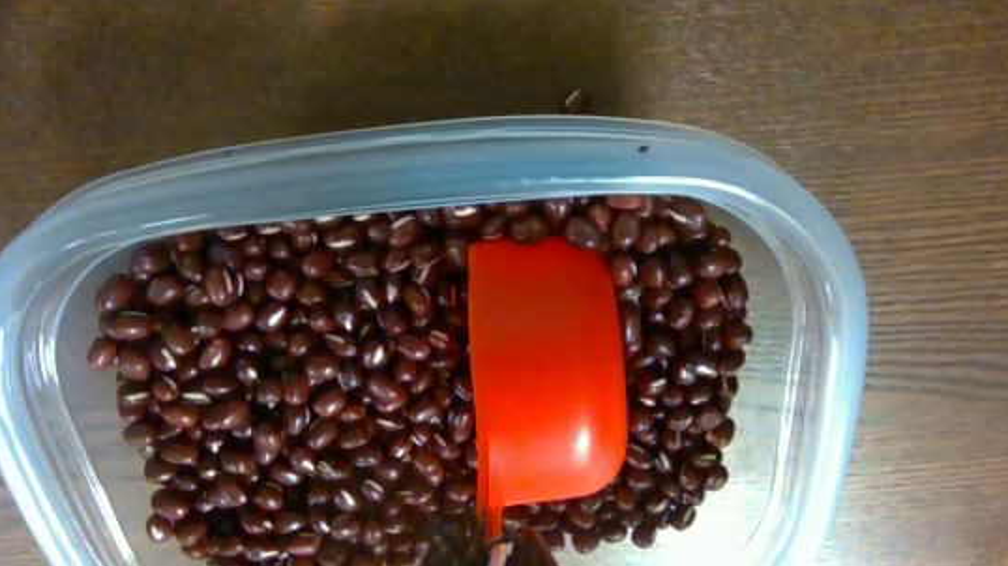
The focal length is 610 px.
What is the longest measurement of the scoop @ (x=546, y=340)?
End to end, the scoop @ (x=546, y=340) spans about 5.1 centimetres.
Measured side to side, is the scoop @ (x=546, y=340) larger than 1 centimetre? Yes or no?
Yes
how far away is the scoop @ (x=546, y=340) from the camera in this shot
The depth of the scoop @ (x=546, y=340) is 11.4 centimetres.
